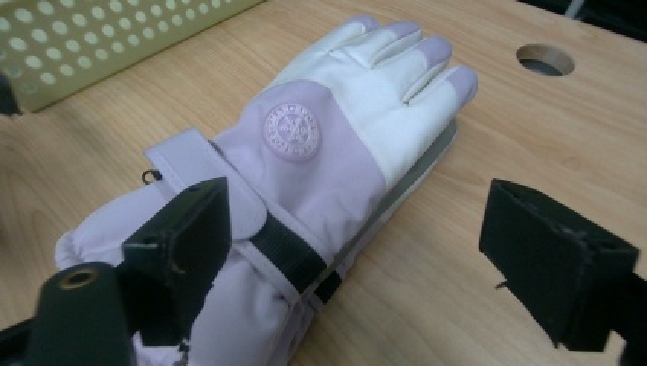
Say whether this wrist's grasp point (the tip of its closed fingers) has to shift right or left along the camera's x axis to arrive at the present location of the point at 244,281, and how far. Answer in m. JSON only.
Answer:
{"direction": "left", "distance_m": 0.040}

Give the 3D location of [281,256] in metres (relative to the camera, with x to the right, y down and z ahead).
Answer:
(-0.016, 0.028, 0.129)

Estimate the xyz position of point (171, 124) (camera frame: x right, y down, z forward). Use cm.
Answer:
(-12.0, -4.8, 26.4)

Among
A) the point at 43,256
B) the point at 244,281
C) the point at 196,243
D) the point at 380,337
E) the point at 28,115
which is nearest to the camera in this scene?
the point at 196,243

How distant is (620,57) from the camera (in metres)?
0.300

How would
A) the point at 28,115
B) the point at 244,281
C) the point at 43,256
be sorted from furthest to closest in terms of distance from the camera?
1. the point at 28,115
2. the point at 43,256
3. the point at 244,281

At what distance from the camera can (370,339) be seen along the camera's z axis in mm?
172

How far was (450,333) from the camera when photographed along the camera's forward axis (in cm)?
17.2

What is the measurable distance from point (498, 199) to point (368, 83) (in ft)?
0.341

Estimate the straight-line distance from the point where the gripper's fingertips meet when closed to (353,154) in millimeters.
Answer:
52

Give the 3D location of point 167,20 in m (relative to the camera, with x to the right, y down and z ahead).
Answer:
(-0.143, -0.151, 0.304)

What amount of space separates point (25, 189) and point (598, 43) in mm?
498

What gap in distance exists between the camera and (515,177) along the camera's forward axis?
0.227m

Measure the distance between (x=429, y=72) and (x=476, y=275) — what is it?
12.0 centimetres

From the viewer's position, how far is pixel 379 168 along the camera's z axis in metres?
0.156

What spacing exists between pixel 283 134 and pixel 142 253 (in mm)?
97

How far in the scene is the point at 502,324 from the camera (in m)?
0.174

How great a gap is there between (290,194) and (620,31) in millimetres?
1839

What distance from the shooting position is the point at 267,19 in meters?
0.351

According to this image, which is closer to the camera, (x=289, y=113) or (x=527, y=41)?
(x=289, y=113)

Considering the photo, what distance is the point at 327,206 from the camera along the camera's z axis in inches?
5.81

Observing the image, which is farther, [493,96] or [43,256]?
[493,96]

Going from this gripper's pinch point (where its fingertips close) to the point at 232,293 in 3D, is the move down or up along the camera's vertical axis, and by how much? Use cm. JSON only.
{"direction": "down", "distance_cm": 3.4}

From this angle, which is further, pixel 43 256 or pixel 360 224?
pixel 43 256

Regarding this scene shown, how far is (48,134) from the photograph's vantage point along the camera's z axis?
0.259m

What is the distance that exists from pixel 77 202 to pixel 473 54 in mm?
348

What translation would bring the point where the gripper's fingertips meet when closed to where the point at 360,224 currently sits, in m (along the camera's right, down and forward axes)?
(0.009, 0.011, 0.039)
